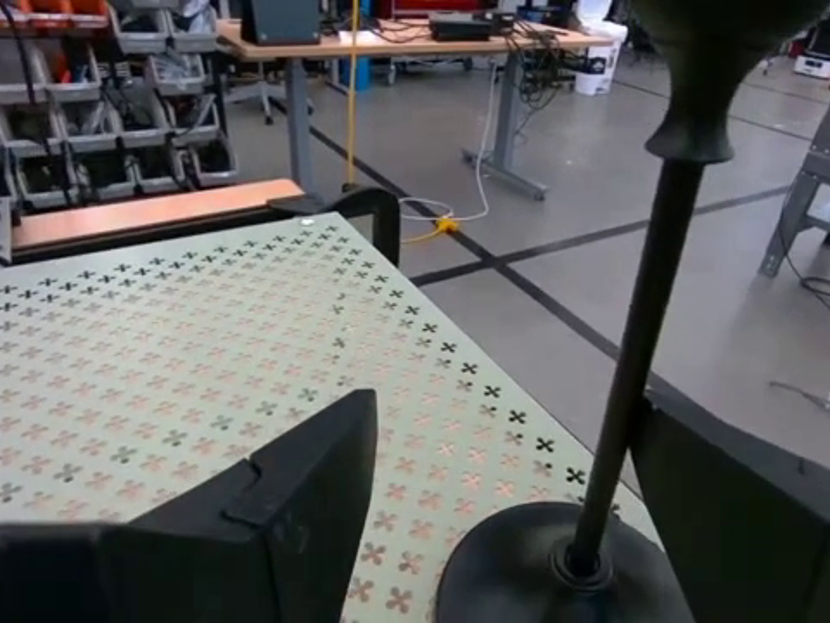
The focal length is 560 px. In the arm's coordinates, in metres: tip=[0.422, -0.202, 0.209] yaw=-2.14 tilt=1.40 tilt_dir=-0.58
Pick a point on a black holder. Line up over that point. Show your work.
Black holder: pixel (625, 374)
Where the gripper would land: (475, 588)
Gap right in the image ≈ 0.021 m
Gap up in the image ≈ -0.005 m (measured parallel to the ground, though from here the point appears above the landing spot)
Image right, in the arm's axes = (cos(yaw), sin(yaw)) = (cos(-2.14), sin(-2.14)) = (-0.539, -0.842)
Image up, in the arm's axes = (-sin(yaw), cos(yaw)) = (0.842, -0.539)
Move = gap right * image right + gap up * image up = 0.021 * (-0.539, -0.842) + (-0.005) * (0.842, -0.539) = (-0.016, -0.015) m
Goal = tip + move = (0.422, -0.202) + (-0.016, -0.015) = (0.406, -0.217) m
Distance to move = sqrt((-0.016)^2 + (-0.015)^2) = 0.022 m
Already lined up (within 0.02 m)? 0.022 >= 0.02, so no
